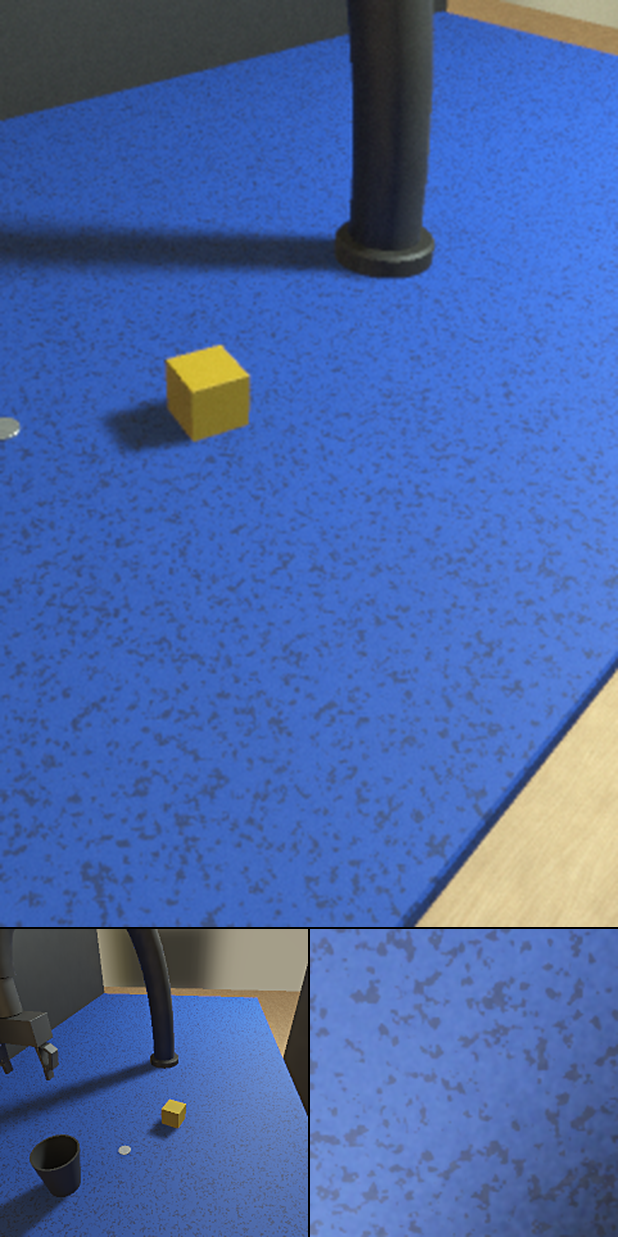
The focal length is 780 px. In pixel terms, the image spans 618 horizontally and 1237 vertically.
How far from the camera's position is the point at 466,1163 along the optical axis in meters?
0.217

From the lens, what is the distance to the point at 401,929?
7.88 inches

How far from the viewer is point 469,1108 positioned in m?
0.212

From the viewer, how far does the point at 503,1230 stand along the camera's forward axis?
8.75 inches
